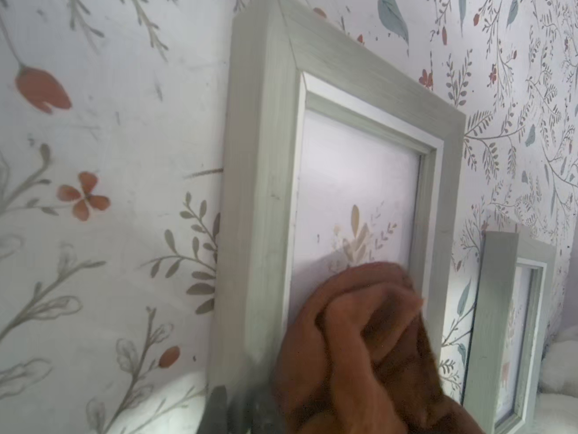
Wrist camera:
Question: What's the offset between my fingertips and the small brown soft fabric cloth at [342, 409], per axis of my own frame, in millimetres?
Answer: Right: 30 mm, down: 1 mm, back: 3 mm

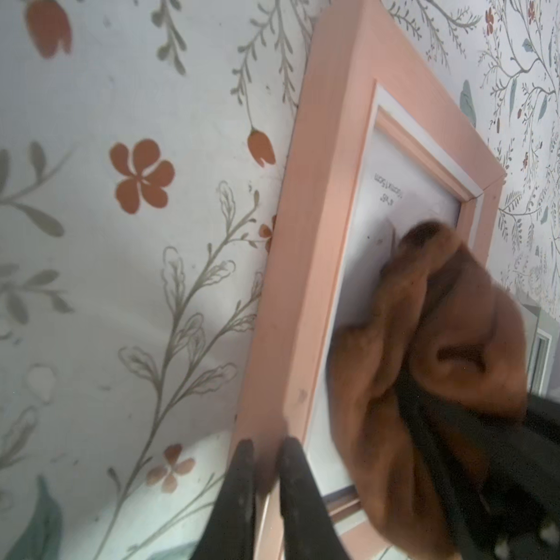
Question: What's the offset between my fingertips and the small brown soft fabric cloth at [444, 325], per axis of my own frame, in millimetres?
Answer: Right: 64 mm, up: 19 mm, forward: 35 mm

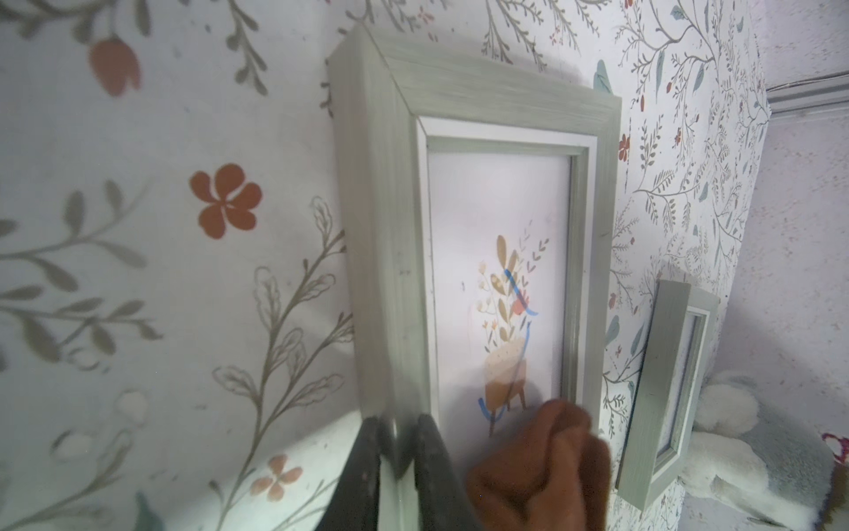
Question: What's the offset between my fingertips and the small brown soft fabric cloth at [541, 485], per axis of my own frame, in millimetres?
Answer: Right: 56 mm, down: 43 mm, forward: 7 mm

